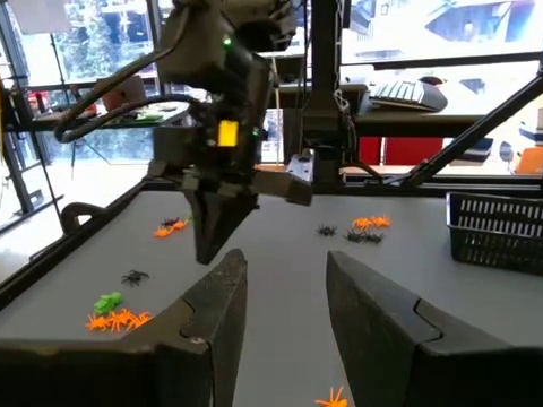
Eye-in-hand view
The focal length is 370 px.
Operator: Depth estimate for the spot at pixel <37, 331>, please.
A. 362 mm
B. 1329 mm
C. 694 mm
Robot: A.
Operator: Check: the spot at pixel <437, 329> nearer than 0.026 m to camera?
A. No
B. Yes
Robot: A.
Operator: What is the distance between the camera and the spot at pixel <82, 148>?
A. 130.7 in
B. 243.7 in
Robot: A.
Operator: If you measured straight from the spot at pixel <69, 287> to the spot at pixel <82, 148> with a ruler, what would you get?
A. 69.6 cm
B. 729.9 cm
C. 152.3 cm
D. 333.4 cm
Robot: D.
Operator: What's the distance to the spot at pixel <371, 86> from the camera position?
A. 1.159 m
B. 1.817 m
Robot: A.
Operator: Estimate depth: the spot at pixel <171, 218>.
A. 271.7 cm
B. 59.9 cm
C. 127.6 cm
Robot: B.
